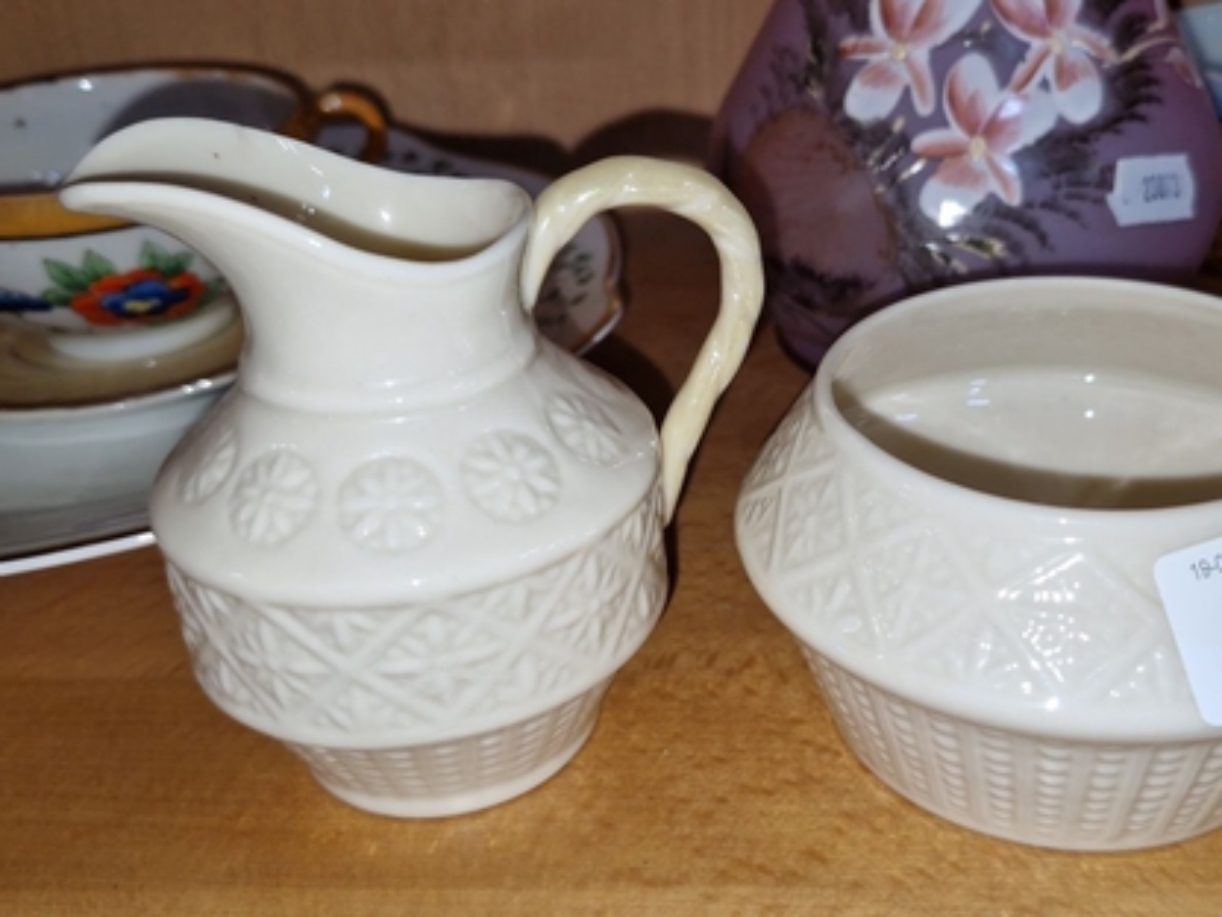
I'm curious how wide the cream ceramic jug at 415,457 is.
about 9.7cm
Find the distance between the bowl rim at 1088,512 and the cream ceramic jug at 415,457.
about 9.8cm
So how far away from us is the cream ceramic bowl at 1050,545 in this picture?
about 34.9cm
